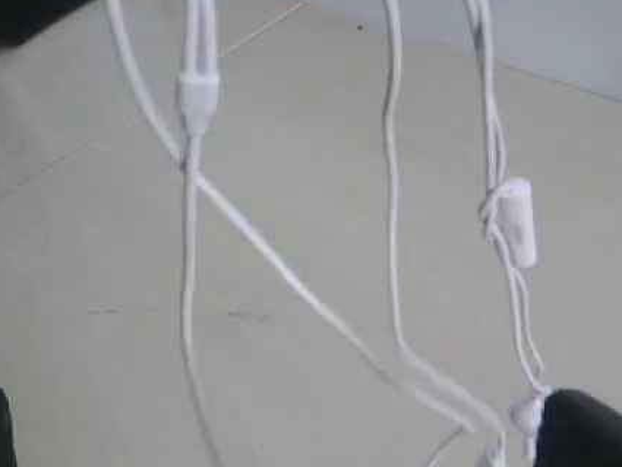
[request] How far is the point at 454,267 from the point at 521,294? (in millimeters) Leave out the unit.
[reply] 55
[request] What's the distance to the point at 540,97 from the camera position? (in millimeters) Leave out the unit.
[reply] 645
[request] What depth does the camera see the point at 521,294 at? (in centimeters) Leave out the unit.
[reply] 49.4
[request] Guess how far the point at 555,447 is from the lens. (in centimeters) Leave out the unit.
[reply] 11.5
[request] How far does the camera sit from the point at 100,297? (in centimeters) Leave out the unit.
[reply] 60.8
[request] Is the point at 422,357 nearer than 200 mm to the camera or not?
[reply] no
